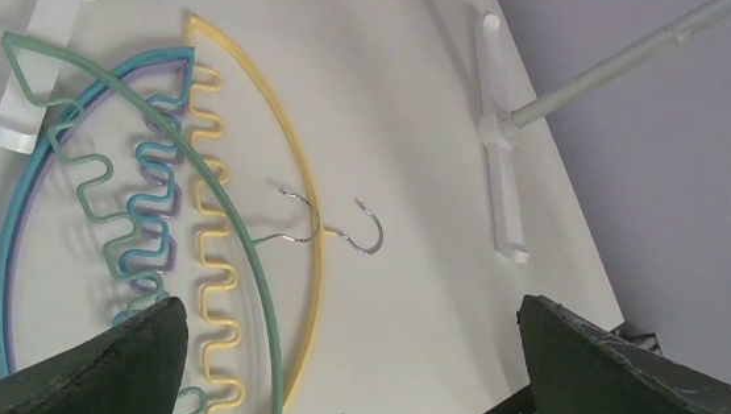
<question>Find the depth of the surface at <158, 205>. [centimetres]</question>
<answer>Approximately 47.0 cm</answer>
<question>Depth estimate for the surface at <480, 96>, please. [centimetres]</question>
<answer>Approximately 79.1 cm</answer>
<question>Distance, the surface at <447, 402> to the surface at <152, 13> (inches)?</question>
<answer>Approximately 18.8 in</answer>
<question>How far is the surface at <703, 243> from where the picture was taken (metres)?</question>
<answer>Approximately 0.790 m</answer>
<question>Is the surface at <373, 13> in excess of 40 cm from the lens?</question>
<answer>Yes</answer>
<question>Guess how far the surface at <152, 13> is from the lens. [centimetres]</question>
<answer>Approximately 52.8 cm</answer>
